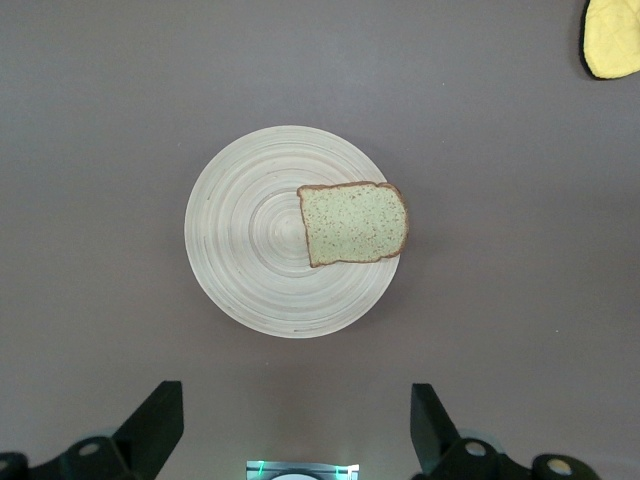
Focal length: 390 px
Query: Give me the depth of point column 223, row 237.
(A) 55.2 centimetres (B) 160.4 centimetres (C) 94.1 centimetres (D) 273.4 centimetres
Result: (A)
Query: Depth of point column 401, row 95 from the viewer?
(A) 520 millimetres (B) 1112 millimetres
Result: (A)
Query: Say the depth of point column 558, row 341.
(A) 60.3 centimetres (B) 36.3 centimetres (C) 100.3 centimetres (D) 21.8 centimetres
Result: (A)
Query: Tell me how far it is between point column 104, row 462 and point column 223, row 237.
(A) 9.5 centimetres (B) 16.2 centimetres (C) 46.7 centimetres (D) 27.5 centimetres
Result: (C)
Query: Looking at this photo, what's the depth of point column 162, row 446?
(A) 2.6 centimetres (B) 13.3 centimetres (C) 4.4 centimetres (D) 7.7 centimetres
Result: (B)
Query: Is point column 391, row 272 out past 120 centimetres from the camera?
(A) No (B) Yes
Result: (A)
